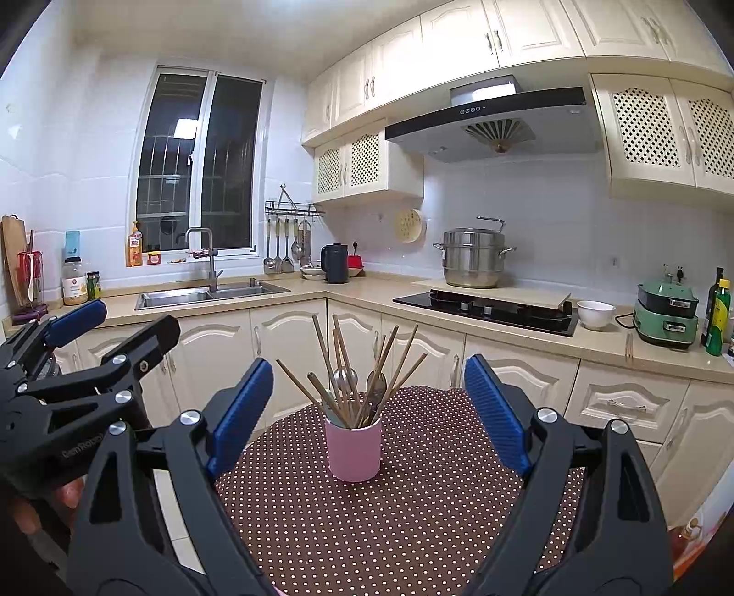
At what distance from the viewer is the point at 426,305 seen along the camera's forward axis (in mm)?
1147

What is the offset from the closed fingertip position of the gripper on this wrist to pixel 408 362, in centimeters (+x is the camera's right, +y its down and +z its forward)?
(16.0, 28.1, 97.6)

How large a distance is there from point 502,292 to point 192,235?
170.8 centimetres

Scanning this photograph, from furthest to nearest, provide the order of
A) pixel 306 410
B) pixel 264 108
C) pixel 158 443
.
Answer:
pixel 264 108
pixel 306 410
pixel 158 443

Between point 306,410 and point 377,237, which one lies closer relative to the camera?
point 306,410

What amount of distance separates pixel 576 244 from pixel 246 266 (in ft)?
6.201

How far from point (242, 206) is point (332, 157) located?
2.280ft

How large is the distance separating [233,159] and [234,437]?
198.2 cm

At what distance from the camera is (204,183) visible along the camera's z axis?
1523 millimetres

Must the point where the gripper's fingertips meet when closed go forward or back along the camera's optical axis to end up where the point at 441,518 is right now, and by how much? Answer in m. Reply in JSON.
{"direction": "forward", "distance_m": 0.136}

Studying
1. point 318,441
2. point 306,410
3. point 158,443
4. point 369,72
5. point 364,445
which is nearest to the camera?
point 158,443

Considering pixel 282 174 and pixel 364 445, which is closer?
pixel 364 445

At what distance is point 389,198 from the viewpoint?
1.706 m

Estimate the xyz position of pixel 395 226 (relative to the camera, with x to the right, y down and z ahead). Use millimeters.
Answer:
(173, -376, 1847)

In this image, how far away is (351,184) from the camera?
5.460 ft

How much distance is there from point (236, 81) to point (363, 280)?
1745 mm

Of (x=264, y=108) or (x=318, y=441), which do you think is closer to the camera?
(x=318, y=441)

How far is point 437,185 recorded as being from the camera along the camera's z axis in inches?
62.03

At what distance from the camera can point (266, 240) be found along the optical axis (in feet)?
5.905

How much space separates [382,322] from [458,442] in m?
0.781

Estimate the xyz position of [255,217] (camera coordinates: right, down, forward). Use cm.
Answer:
(-76.5, -44.7, 177.5)

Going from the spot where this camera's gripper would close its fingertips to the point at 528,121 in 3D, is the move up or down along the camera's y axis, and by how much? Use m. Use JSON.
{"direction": "up", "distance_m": 0.679}

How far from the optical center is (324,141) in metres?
1.808

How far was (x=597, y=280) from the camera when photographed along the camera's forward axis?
37.98 inches

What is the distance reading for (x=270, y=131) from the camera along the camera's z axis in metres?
1.690

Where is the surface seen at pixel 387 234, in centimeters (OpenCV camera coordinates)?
(12.5, -33.1, 191.0)

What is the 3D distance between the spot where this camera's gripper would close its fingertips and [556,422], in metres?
0.086
